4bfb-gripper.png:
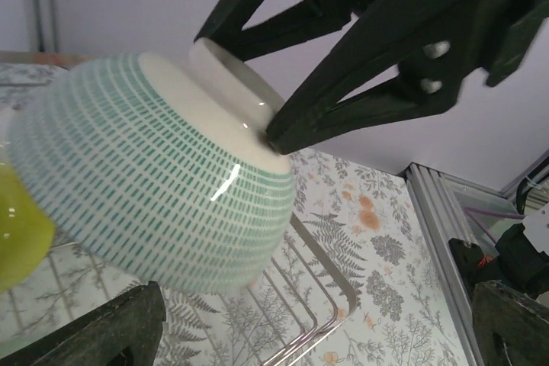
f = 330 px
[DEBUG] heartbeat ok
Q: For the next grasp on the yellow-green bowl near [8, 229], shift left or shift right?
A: Left.
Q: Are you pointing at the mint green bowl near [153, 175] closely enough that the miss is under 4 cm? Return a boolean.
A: False
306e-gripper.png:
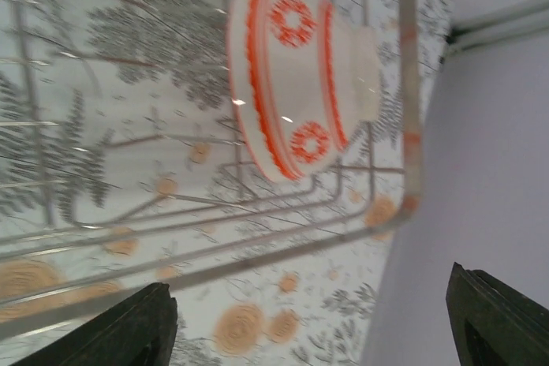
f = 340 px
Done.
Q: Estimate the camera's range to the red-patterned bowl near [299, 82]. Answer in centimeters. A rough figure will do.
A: About 15 cm.
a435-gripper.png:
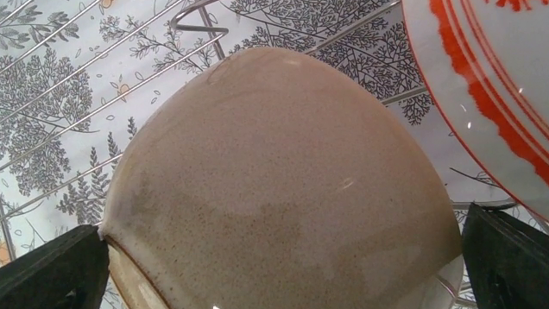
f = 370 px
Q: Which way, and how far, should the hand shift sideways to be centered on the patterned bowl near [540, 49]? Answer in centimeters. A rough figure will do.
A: 5 cm right.
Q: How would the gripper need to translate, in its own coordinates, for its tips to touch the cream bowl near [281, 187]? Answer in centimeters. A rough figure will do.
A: 0 cm left, 2 cm up, 0 cm back.
